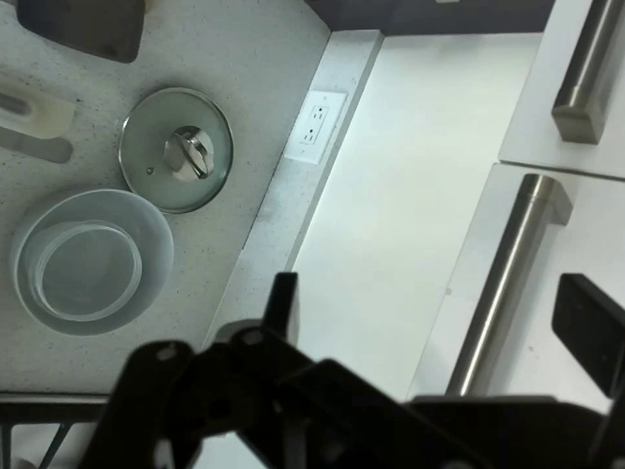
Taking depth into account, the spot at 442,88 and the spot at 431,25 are 9.3 centimetres apart.
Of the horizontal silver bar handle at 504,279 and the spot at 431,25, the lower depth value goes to the horizontal silver bar handle at 504,279.
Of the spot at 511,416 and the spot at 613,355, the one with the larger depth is the spot at 613,355.
